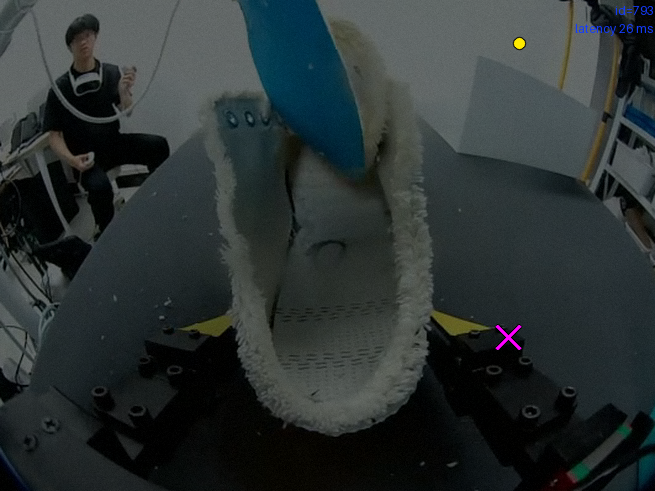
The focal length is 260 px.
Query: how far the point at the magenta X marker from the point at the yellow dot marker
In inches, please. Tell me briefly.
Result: Around 74.9 inches, point to point.
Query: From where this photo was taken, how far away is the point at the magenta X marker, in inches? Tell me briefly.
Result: Looks like 2.6 inches.
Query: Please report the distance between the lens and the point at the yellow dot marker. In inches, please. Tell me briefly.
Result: Roughly 35.6 inches from the viewpoint.
